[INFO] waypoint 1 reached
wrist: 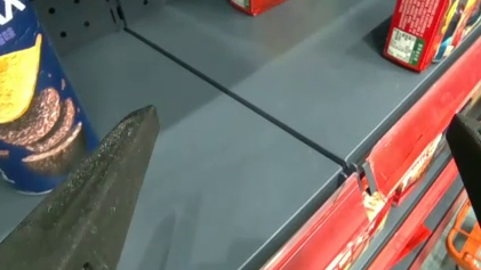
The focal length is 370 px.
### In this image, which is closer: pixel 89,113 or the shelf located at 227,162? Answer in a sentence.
Of the shelf located at 227,162 and pixel 89,113, the one nearer the lens is the shelf located at 227,162.

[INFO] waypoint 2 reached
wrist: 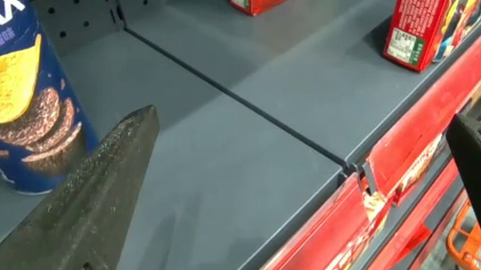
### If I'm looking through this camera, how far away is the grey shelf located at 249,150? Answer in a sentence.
Looking through the camera, the grey shelf located at 249,150 is about 25.4 cm away.

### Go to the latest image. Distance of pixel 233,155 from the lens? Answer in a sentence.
The range from the camera to pixel 233,155 is 25.2 cm.

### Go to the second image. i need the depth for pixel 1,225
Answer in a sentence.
The camera sees pixel 1,225 at a depth of 22.9 cm.

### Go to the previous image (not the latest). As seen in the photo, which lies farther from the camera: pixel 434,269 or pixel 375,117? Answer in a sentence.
Between pixel 434,269 and pixel 375,117, the greater distance from the camera belongs to pixel 434,269.

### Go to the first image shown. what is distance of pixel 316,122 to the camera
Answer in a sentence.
Along the camera's viewing axis, pixel 316,122 is 26.9 cm out.

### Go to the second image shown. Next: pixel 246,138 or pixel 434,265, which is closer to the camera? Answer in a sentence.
Checking pixel 246,138 against pixel 434,265, the one with less depth is pixel 246,138.

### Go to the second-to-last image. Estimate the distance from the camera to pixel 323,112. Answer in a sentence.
Relative to the camera, pixel 323,112 sits at a depth of 27.6 cm.

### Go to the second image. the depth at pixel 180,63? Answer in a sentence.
The distance from the camera to pixel 180,63 comes out to 33.0 cm.

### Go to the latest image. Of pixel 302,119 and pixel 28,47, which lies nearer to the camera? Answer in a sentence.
Of the two, pixel 302,119 and pixel 28,47, the one nearest the camera is pixel 28,47.

